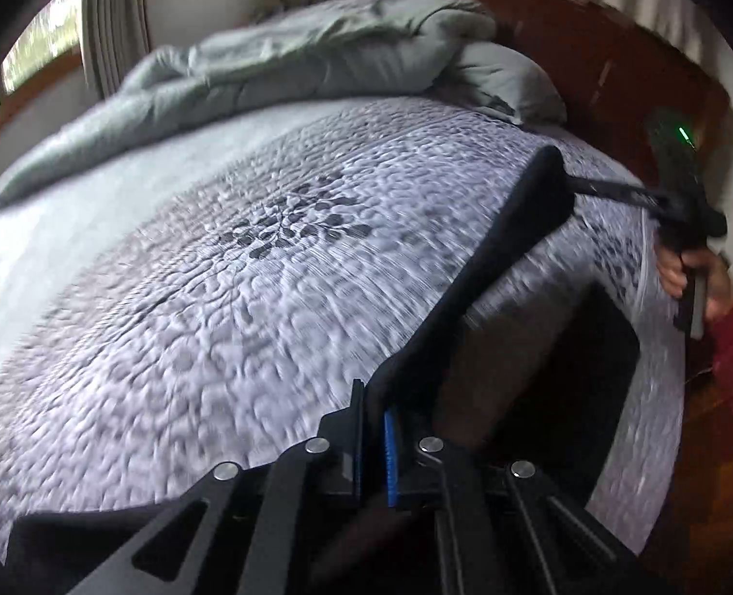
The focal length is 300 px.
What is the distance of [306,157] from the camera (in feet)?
1.419

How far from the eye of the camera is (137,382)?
0.211 m

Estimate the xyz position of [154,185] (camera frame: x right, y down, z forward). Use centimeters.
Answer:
(-39.0, -21.1, 41.7)

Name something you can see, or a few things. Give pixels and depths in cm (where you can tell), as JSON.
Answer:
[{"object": "wooden headboard", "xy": [614, 69]}, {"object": "grey quilted bedspread", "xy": [227, 282], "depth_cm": 28.2}, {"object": "black pants", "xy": [498, 252]}]

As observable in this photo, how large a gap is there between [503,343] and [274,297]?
0.718ft

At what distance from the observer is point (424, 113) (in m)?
0.552

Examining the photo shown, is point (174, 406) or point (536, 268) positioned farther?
point (536, 268)

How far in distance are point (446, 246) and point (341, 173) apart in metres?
0.192

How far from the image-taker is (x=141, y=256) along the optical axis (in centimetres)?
31.2

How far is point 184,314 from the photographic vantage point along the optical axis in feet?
0.842

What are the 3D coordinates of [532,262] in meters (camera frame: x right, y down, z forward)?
(0.197, -0.043, 0.315)

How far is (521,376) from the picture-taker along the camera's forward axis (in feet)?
0.779

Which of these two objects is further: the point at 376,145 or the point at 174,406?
the point at 376,145

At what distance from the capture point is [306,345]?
24.4cm

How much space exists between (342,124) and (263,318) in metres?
0.433

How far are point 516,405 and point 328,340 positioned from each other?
17.4 cm

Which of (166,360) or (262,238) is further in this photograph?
(262,238)

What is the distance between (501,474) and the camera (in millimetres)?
65
